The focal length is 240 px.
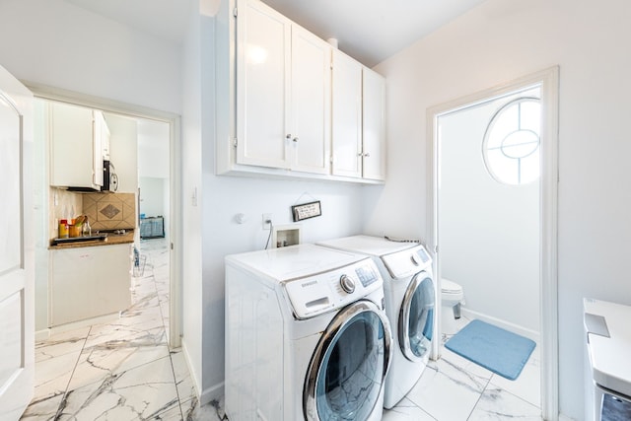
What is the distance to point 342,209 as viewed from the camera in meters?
2.21

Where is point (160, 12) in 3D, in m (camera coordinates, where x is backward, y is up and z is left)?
(-1.68, 1.41, 1.11)

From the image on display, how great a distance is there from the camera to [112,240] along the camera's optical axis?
8.56ft

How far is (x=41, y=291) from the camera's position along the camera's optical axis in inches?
85.0

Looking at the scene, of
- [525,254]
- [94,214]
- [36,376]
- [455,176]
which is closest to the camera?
[36,376]

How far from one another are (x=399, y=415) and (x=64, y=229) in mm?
3549

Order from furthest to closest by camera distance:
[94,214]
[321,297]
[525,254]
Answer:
[94,214]
[525,254]
[321,297]

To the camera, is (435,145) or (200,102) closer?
(200,102)

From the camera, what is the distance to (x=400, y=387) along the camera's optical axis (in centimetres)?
146

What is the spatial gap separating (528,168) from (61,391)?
13.7 ft

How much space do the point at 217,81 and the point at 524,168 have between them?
9.40 feet

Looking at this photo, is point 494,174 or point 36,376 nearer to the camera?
point 36,376

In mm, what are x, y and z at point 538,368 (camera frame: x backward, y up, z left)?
(-1761, -1181, -1672)

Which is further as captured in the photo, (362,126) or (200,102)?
(362,126)

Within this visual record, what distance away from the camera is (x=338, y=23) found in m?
1.75

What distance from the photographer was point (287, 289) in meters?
0.91

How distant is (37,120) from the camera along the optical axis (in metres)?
2.21

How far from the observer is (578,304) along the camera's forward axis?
1255mm

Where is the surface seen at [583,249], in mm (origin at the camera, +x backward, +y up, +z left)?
(-1238, -208, -1409)

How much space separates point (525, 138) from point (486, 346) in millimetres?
2036

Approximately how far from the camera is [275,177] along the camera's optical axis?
1667mm

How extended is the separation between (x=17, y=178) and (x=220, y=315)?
4.49 ft

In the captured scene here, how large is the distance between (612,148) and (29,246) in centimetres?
323
